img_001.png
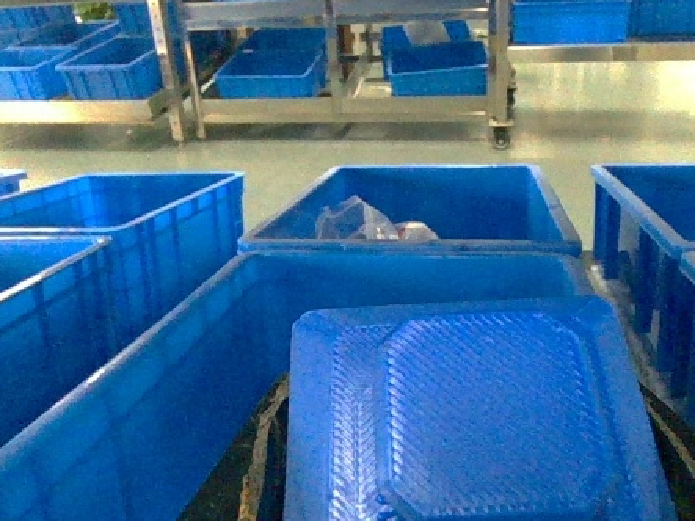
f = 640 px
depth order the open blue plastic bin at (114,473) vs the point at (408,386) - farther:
open blue plastic bin at (114,473)
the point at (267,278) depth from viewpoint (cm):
63.1
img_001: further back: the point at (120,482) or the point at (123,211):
point at (123,211)
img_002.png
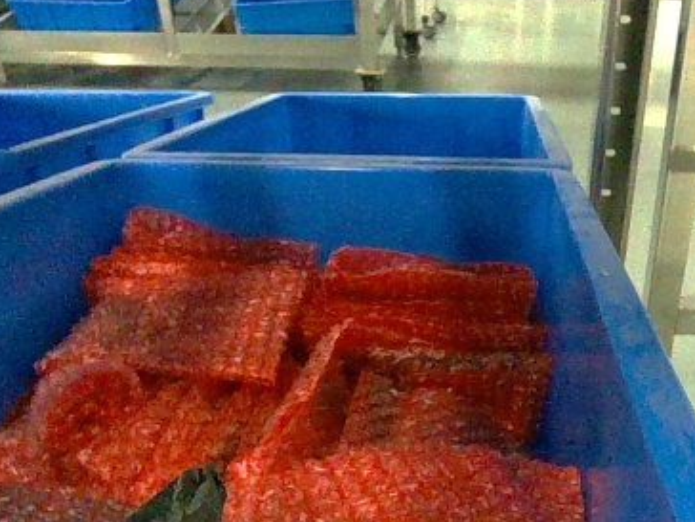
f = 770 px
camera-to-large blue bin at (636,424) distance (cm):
20.1
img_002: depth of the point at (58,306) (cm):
49.9
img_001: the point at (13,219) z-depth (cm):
99.5
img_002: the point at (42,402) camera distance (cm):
36.5
